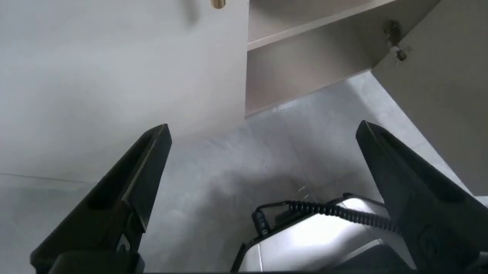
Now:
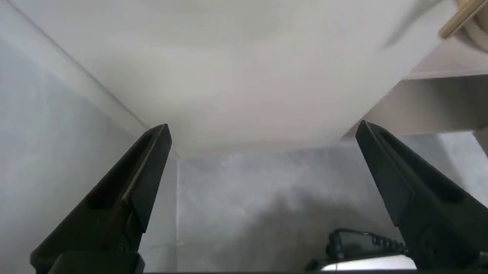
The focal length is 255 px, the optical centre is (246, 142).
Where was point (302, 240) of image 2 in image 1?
[245, 221]
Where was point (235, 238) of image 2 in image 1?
[179, 241]
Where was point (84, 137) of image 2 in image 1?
out of view
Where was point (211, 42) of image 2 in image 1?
out of view
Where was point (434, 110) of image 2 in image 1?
[330, 59]
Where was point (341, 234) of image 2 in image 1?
[262, 210]
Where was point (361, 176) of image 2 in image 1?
[285, 142]
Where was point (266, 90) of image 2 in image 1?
[94, 105]
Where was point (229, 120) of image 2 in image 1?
[92, 140]
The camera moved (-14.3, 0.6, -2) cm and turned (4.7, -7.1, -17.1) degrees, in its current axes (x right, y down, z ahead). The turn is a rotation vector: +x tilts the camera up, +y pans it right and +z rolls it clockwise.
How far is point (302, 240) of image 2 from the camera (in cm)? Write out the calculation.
Same point in image 1: (245, 221)
Lens distortion: small
Corrected for the turn = (245, 221) rotated by (-4.7, 7.1, 17.1) degrees = (250, 245)
Disparity in x = 250 - 302 = -52 px
Pixels from centre = 250 - 246 = 4 px
Depth = (focal length * move right - pixels from centre * move ahead) / disparity = (255 * (-14.3) - 4 * (-2)) / (-52) = (-3646.5 - (-8)) / (-52) = -3638.5 / (-52) = 70.0 cm
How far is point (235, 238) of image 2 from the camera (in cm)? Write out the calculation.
Same point in image 1: (179, 241)
Lens distortion: small
Corrected for the turn = (179, 241) rotated by (-4.7, 7.1, 17.1) degrees = (181, 242)
Disparity in x = 181 - 235 = -54 px
Pixels from centre = 181 - 246 = -65 px
Depth = (focal length * move right - pixels from centre * move ahead) / disparity = (255 * (-14.3) - (-65) * (-2)) / (-54) = (-3646.5 - 130) / (-54) = -3776.5 / (-54) = 69.9 cm
